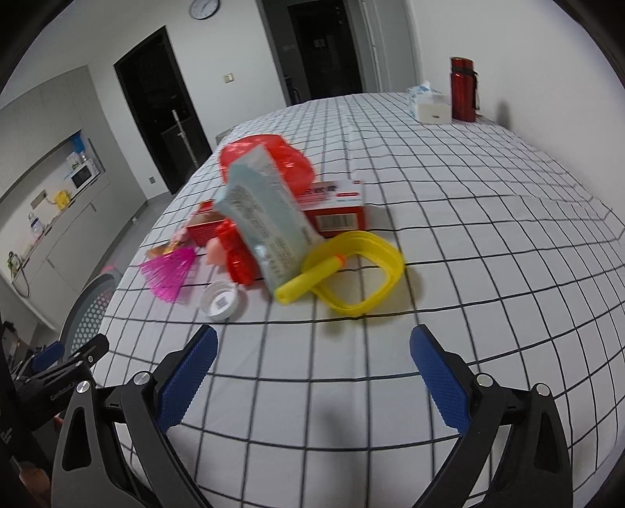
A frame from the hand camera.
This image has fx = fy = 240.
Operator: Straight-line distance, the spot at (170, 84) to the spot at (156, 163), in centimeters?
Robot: 99.5 centimetres.
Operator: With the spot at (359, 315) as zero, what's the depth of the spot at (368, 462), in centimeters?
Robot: -7.0 centimetres.
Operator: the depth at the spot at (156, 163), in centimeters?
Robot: 223.2 centimetres.
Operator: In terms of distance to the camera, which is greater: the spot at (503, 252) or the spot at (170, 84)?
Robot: The spot at (170, 84).
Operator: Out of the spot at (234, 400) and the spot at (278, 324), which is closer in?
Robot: The spot at (234, 400).
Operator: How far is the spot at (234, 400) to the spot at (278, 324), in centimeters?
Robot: 6.8 centimetres.
